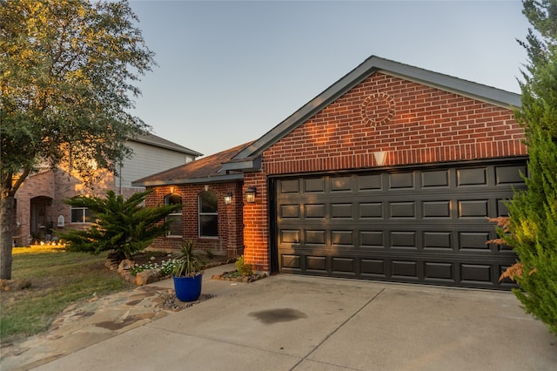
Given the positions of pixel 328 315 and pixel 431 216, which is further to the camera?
pixel 431 216

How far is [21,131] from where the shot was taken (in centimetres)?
616

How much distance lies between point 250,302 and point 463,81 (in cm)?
535

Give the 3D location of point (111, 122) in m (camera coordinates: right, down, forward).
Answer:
(-3.94, -1.49, 7.75)

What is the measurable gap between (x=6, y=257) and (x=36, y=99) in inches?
138

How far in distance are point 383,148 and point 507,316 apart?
3.38 meters

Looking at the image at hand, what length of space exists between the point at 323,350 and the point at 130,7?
8.99 m

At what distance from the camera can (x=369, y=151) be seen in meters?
6.59

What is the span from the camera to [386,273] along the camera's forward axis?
6.57 m

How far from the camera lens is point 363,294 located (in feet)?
19.2

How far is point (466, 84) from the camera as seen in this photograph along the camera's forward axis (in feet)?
18.8

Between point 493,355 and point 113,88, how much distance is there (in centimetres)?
919

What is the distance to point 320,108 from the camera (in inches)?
281

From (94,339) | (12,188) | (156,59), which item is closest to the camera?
(94,339)

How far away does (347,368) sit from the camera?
3227 mm

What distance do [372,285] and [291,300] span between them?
1.85 metres

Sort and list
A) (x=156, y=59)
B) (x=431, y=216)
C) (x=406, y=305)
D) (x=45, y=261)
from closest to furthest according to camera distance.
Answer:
(x=406, y=305) < (x=431, y=216) < (x=156, y=59) < (x=45, y=261)

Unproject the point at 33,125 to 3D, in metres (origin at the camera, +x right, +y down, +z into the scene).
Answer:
(-4.69, -1.14, 6.28)

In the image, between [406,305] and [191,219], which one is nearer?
[406,305]

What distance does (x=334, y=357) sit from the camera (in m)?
3.47

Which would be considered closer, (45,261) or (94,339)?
(94,339)

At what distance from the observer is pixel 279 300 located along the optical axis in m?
5.66

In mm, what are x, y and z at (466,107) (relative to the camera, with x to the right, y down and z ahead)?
(3343, -1388, 5844)
